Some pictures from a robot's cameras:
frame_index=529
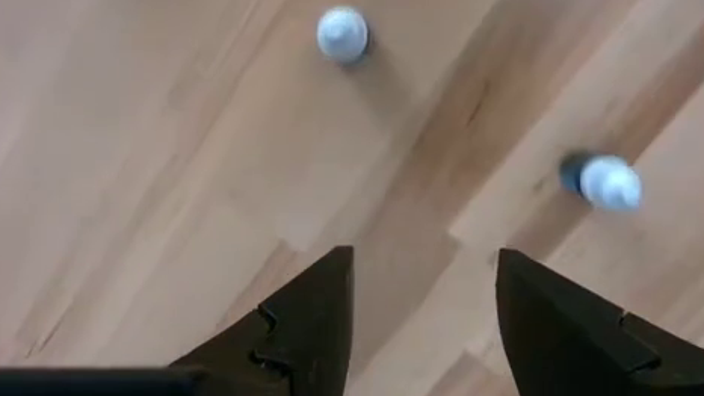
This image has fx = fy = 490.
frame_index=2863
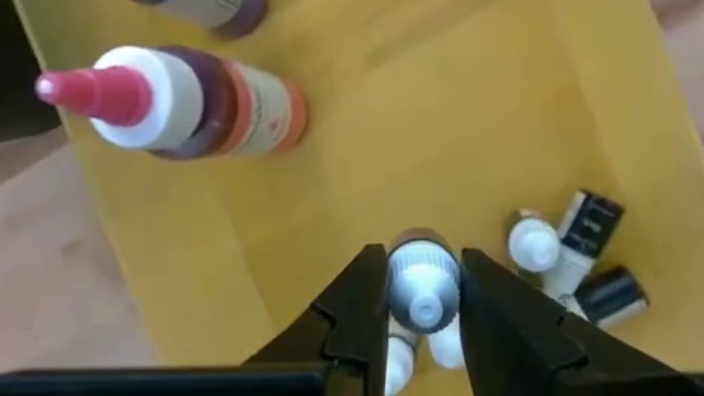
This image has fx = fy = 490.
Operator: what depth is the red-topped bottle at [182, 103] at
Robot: 13.3 centimeters
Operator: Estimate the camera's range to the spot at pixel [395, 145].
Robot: 21.2 centimeters
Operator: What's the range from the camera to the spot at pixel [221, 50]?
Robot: 22.6 centimeters
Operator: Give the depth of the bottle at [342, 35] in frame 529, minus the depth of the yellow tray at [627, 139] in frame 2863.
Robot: -2.7 centimeters
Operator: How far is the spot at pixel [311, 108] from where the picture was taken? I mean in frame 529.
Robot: 20.4 centimeters
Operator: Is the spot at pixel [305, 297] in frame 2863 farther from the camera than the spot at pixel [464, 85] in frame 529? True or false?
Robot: true
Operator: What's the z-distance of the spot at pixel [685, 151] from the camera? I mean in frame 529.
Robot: 19.2 centimeters
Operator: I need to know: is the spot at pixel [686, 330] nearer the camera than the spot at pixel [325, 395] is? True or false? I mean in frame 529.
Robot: false
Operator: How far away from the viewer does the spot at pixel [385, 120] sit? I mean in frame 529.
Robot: 20.2 centimeters
